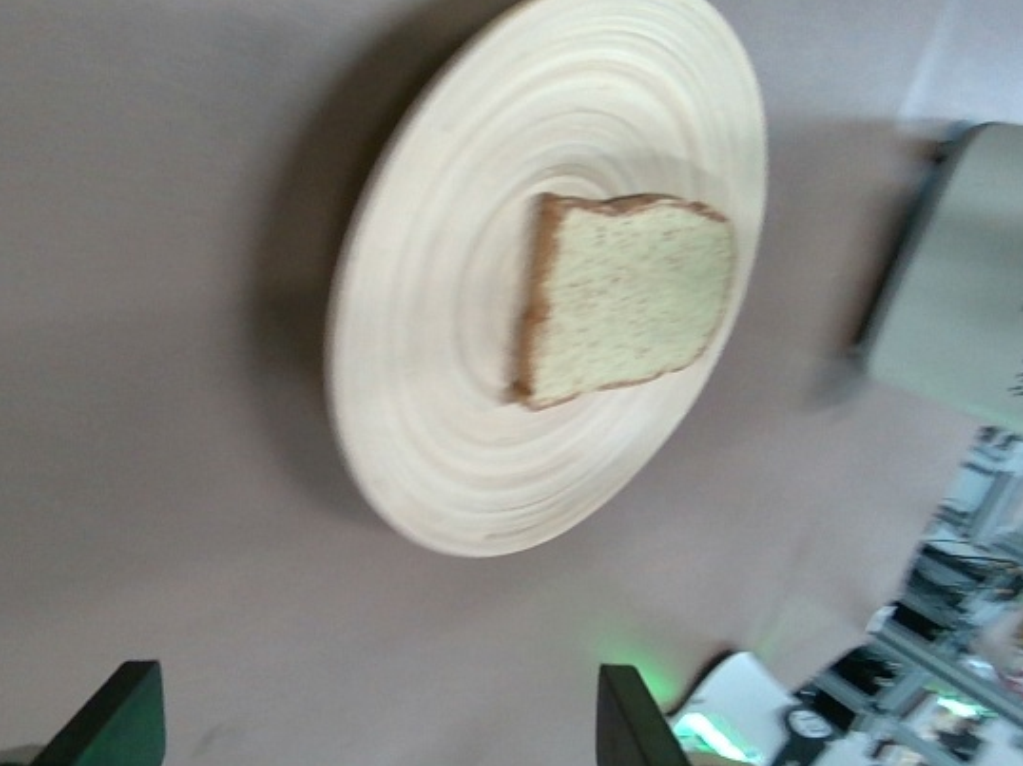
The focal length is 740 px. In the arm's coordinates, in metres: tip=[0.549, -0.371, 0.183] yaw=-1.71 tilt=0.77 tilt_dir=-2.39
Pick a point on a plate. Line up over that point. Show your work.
Plate: pixel (613, 86)
Going straight down, the gripper lands at: (113, 390)
Error right in the image ≈ 0.249 m
Error up in the image ≈ 0.095 m
Image right, in the arm's axes = (cos(yaw), sin(yaw)) = (cos(-1.71), sin(-1.71)) = (-0.139, -0.990)
Image up, in the arm's axes = (-sin(yaw), cos(yaw)) = (0.990, -0.139)
Move = error right · image right + error up · image up = 0.249 · (-0.139, -0.990) + 0.095 · (0.990, -0.139) = (0.059, -0.260) m
New position = tip + move = (0.549, -0.371) + (0.059, -0.260) = (0.608, -0.631) m
Length of the move = √(0.059² + (-0.260)²) = 0.267 m
Already lined up (within 0.02 m)? 0.267 ≥ 0.02, so no
